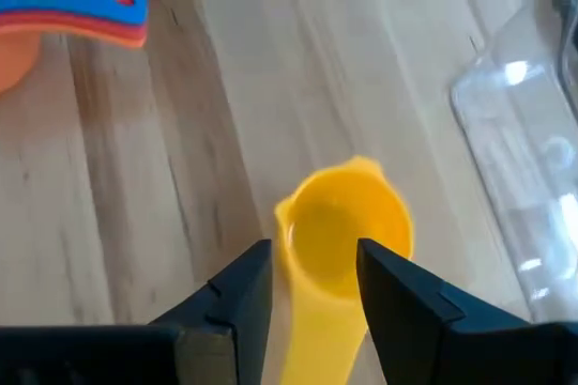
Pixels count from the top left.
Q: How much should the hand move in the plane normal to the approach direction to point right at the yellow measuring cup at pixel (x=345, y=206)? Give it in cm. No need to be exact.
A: 3 centimeters right, 3 centimeters down.
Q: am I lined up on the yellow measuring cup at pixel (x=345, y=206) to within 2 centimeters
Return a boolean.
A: false
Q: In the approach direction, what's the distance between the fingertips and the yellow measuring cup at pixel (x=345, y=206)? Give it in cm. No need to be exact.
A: Roughly 11 centimeters.
